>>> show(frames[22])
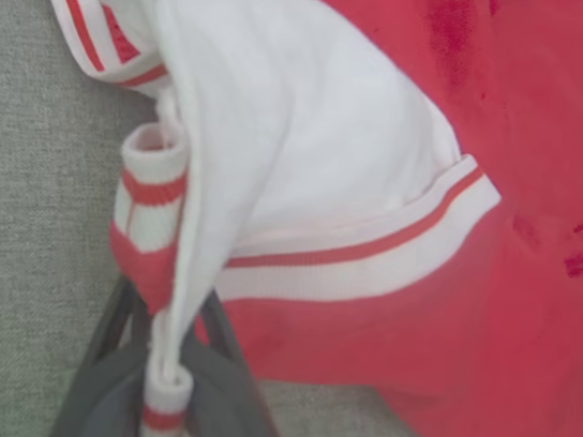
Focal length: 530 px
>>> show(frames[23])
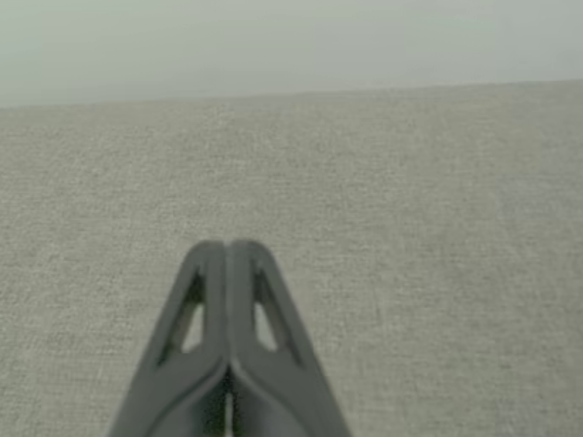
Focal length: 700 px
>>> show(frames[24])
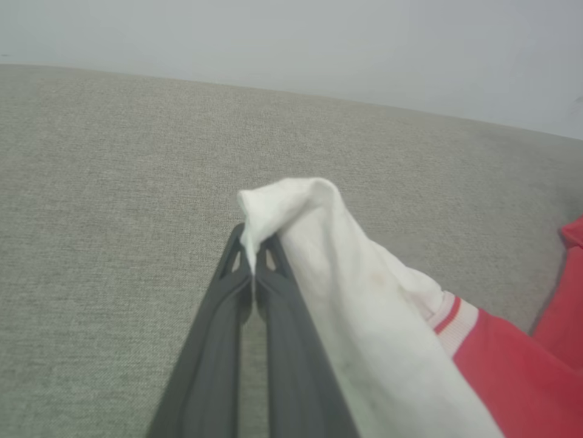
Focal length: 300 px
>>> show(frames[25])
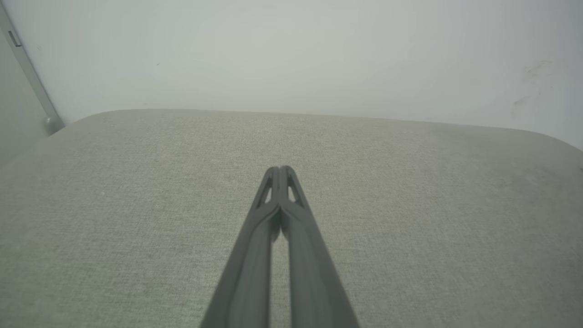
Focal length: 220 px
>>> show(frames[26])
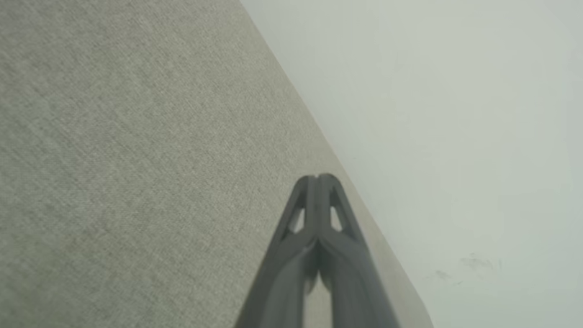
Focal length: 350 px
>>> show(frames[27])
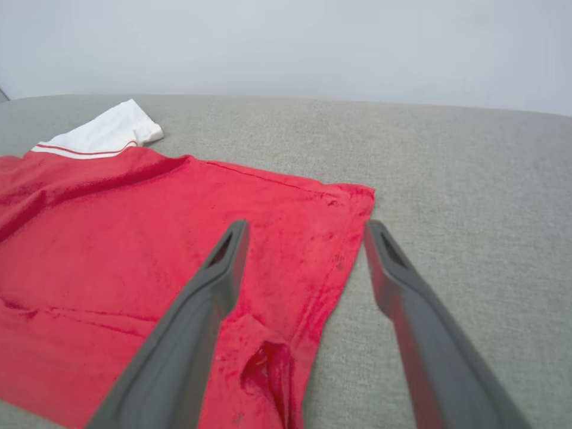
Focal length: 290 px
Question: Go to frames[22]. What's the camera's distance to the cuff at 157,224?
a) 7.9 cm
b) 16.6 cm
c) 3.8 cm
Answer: a

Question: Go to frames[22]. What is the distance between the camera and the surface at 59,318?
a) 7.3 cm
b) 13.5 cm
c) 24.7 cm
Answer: b

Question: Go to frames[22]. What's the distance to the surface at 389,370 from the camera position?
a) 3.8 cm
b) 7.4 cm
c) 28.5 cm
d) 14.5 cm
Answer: d

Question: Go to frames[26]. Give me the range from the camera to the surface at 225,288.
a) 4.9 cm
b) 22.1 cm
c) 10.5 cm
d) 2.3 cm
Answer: b

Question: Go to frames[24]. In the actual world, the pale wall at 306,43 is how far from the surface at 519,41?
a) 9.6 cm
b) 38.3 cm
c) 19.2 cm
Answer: b

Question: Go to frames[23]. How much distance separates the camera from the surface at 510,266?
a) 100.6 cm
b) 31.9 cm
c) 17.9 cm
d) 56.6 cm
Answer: b

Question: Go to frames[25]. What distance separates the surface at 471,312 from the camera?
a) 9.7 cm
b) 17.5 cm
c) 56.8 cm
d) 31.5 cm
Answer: b

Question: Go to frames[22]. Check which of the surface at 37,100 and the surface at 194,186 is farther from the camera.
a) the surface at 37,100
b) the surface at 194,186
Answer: a

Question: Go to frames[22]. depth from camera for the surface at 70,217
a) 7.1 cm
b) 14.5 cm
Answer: b

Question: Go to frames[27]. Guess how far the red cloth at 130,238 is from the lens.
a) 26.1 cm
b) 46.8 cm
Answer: a

